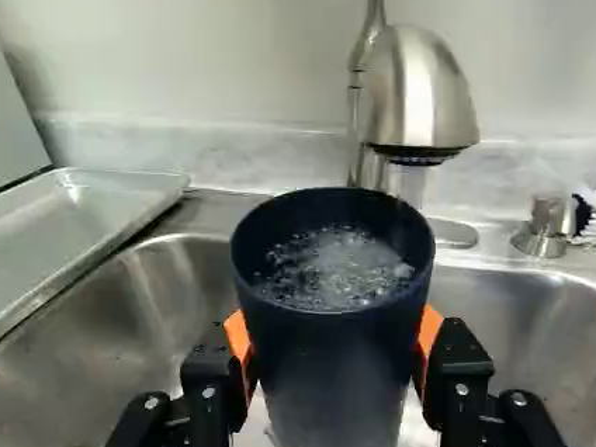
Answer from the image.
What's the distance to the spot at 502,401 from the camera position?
Approximately 4.3 inches.
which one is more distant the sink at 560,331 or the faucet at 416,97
The sink.
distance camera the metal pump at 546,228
Approximately 12.7 inches.
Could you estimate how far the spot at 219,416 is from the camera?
Approximately 4.5 inches.
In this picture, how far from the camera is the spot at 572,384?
Approximately 12.7 inches.
